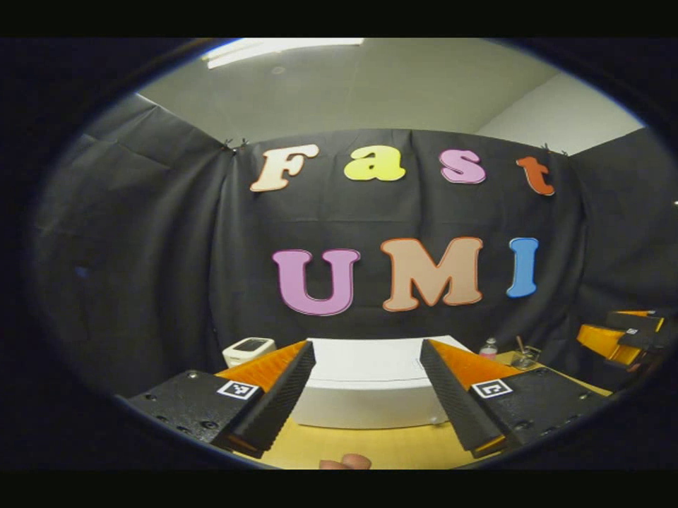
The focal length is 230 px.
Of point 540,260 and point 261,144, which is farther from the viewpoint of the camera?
point 261,144

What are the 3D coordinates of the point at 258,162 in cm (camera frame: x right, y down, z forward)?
(-33.2, -41.1, 79.6)

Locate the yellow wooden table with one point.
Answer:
(373,446)

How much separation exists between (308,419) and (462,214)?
0.82 m

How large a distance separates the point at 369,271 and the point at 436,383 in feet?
2.01

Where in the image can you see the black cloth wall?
[147, 282]

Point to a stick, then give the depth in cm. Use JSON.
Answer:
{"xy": [520, 343], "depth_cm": 54.9}

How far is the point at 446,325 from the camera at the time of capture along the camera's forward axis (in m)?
0.67

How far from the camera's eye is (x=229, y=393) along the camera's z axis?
65 mm

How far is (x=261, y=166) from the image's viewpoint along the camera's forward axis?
2.600ft

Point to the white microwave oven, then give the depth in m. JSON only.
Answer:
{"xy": [369, 391], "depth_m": 0.298}

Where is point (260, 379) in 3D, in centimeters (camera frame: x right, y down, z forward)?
(-4.1, 6.9, 9.0)

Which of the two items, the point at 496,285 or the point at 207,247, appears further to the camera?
the point at 207,247

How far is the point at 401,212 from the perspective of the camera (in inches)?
28.17

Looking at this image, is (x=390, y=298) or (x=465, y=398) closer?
(x=465, y=398)

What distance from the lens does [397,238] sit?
708mm

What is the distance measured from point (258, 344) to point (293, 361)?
0.70 meters

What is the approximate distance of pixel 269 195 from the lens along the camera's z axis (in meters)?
0.77

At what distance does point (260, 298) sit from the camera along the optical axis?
75.3cm

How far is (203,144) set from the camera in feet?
2.25

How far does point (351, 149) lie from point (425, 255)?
0.51 metres
